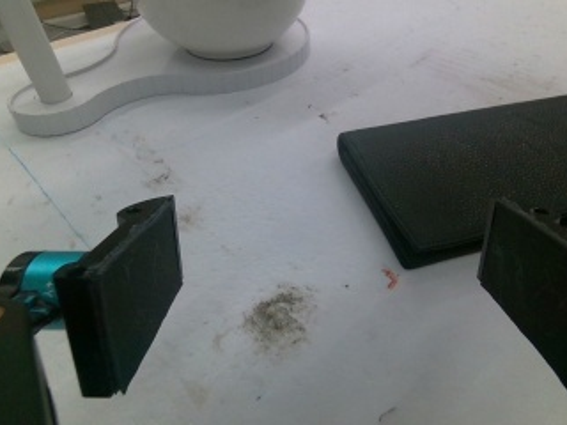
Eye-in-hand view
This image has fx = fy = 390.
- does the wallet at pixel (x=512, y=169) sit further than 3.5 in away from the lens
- Yep.
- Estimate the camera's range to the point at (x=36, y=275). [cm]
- It's roughly 7.7 cm from the lens.
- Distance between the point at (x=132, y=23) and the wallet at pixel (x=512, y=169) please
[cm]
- Around 35.1 cm.
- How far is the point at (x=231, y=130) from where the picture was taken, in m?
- Close to 0.263 m.
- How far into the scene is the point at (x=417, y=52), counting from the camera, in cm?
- I'd say 34.7 cm.
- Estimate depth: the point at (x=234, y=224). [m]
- I'd estimate 0.202 m.
